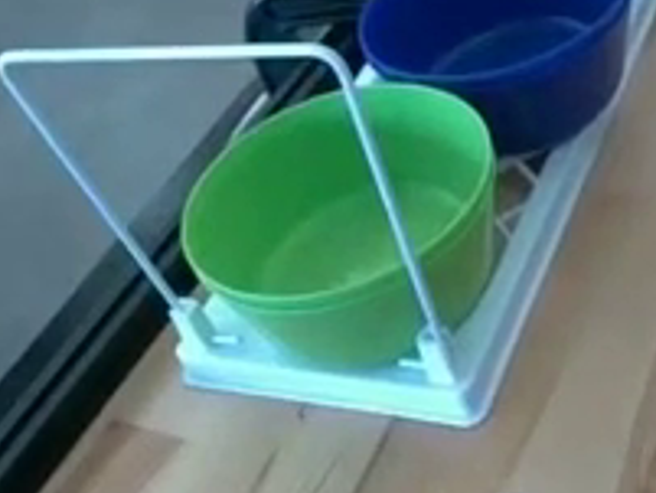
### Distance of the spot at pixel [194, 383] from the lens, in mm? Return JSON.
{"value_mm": 445}

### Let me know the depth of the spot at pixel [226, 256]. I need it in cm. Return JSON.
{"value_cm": 42.7}

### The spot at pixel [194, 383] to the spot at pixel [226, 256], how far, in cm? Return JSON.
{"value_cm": 5.7}

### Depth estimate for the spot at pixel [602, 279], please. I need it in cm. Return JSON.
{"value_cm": 40.9}

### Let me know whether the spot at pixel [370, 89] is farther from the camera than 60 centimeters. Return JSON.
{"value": false}

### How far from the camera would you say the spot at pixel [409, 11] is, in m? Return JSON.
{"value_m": 0.515}

